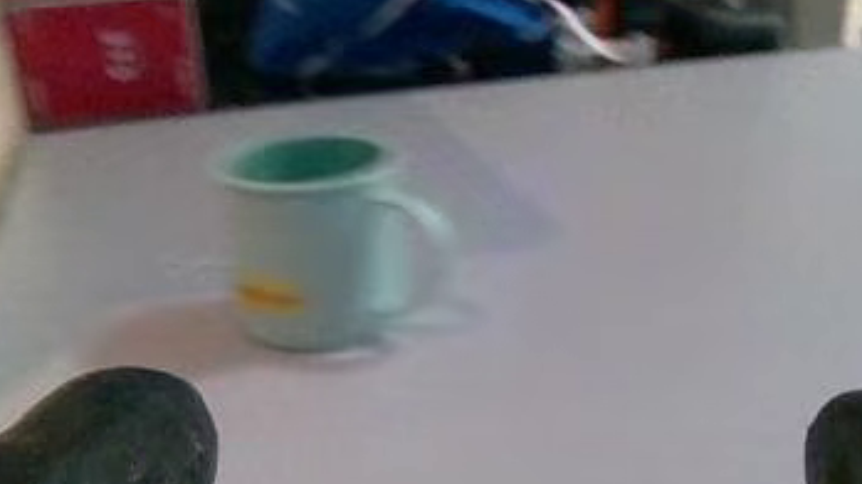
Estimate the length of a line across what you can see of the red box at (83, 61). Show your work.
True size ≈ 14.9 cm
Edge pixels: (21, 69), (198, 47)
Apparent size = √((198 - 21)² + (69 - 47)²) = 178 px
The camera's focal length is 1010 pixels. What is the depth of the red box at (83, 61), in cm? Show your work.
Depth = focal length × true size / apparent size = 1010 × 14.9 / 178 = 84.5 cm
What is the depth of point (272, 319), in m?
0.44
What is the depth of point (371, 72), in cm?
99.3
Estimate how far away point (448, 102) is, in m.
0.86
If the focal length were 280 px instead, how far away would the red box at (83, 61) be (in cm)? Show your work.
Depth = focal length × true size / apparent size = 280 × 14.9 / 178 = 23.4 cm
